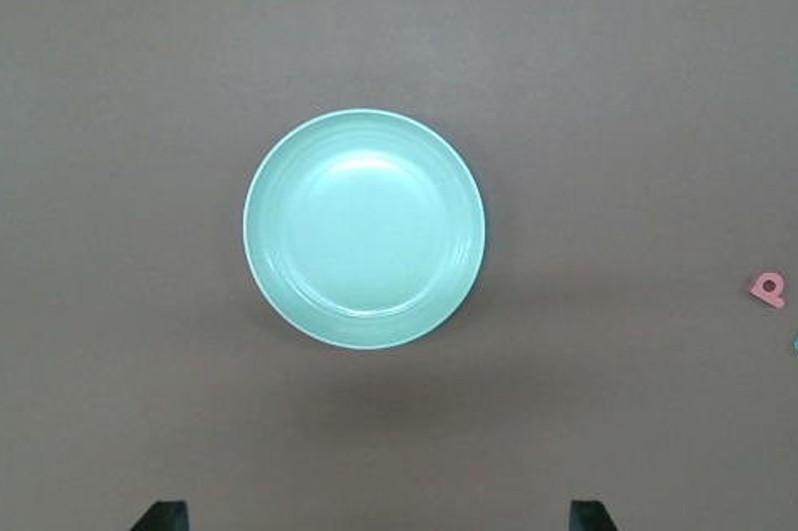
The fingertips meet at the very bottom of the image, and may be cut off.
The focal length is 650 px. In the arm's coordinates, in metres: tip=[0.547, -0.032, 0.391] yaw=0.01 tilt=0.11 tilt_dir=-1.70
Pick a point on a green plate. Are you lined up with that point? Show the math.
Green plate: at (362, 218)
Spot straight below the gripper: (416, 253)
Gap right in the picture ≈ -0.045 m
Gap up in the picture ≈ 0.030 m
Picture right, in the arm's axes = (cos(yaw), sin(yaw)) = (cos(0.01), sin(0.01)) = (1.000, 0.010)
Picture up, in the arm's axes = (-sin(yaw), cos(yaw)) = (-0.010, 1.000)
Move = gap right × picture right + gap up × picture up = -0.045 × (1.000, 0.010) + 0.030 × (-0.010, 1.000) = (-0.045, 0.030) m
New position = tip + move = (0.547, -0.032) + (-0.045, 0.030) = (0.502, -0.002) m
Distance to move = √((-0.045)² + 0.030²) = 0.054 m
Lined up (within 0.02 m)? 0.054 ≥ 0.02, so no
